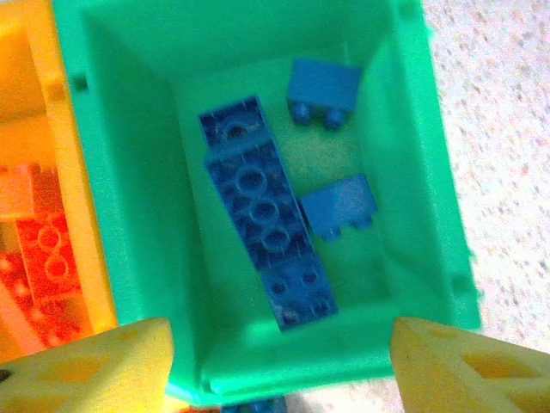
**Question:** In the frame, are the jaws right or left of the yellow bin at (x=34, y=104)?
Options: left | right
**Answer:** right

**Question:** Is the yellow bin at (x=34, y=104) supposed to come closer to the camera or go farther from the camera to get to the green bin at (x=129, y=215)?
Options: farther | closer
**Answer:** closer

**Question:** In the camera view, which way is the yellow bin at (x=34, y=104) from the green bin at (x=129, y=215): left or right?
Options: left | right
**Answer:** left

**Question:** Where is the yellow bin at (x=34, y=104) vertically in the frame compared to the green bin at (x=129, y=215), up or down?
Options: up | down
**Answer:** up

